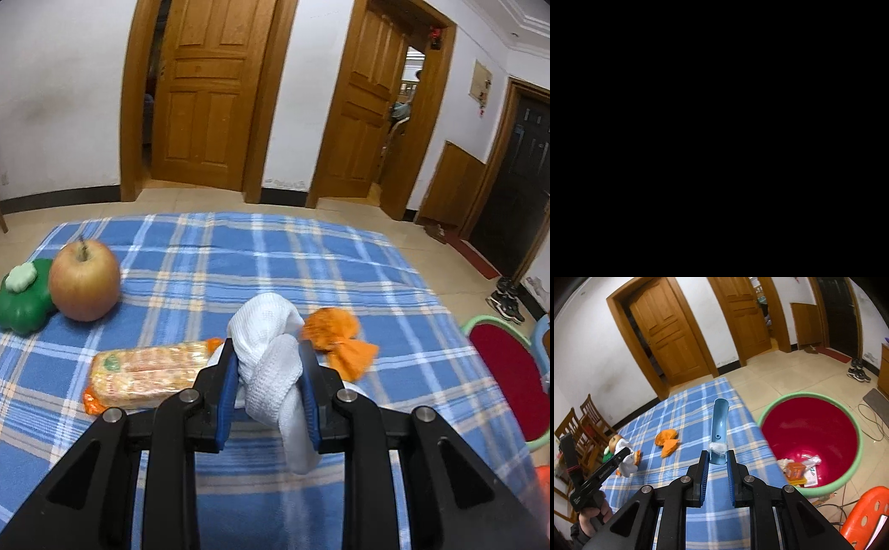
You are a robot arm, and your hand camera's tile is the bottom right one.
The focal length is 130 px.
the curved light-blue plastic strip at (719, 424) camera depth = 14.2 centimetres.
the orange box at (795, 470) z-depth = 30.7 centimetres.
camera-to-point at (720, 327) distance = 137.7 centimetres.
